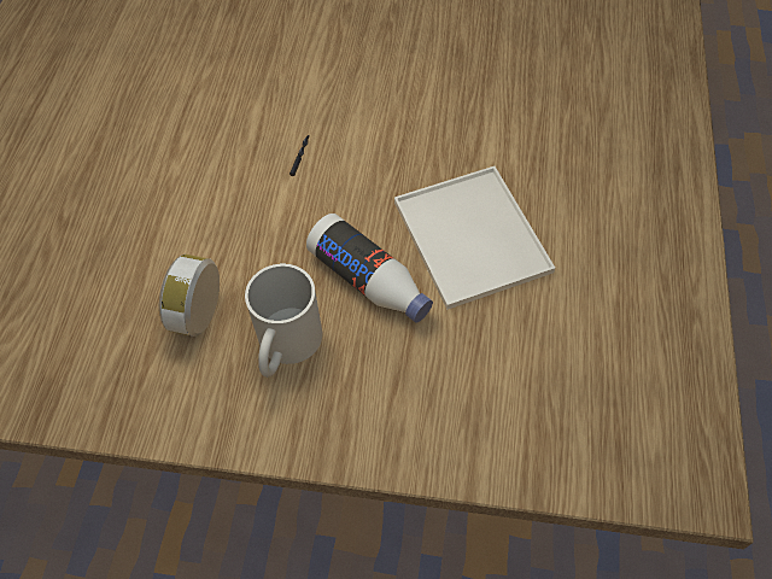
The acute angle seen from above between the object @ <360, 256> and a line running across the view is 43°.
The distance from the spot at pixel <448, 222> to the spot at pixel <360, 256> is 13.9 cm.
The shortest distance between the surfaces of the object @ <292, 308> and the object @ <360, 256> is 4.8 cm.
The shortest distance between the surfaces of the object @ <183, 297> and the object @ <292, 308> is 5.5 cm.
